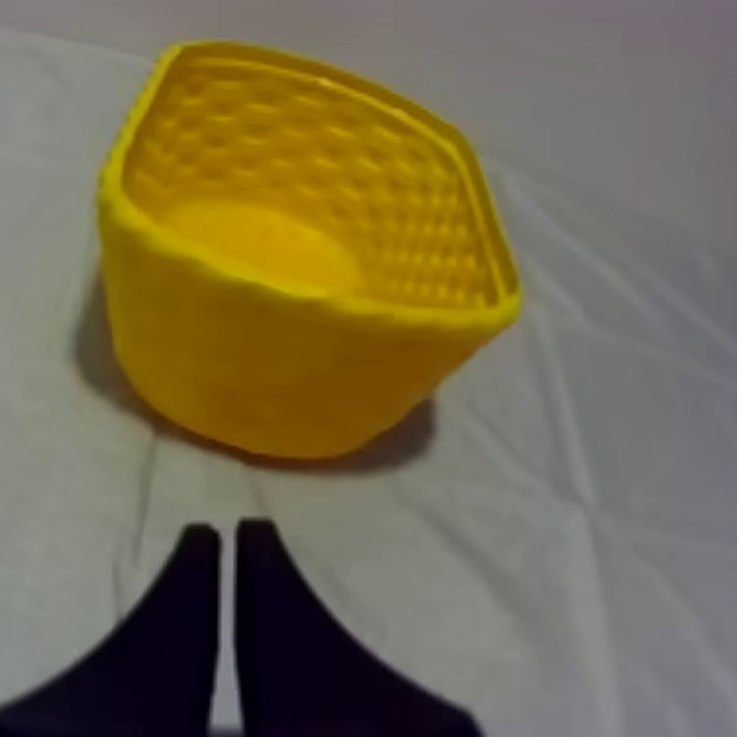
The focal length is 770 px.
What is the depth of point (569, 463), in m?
0.401
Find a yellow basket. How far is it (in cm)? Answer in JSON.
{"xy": [245, 375], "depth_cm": 29.8}
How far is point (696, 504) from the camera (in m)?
0.408
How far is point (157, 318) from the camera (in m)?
0.290
